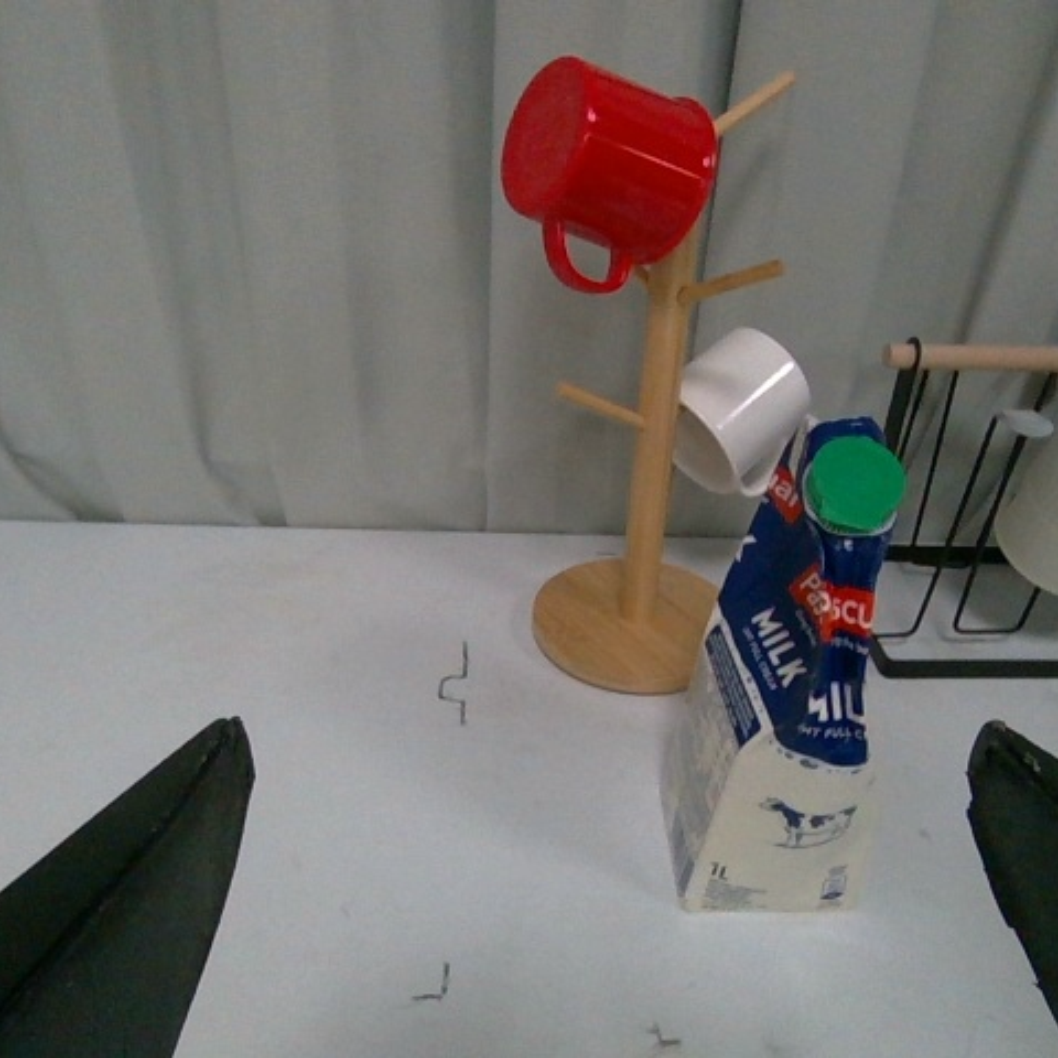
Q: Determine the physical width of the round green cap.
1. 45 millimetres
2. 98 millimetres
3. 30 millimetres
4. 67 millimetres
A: 3
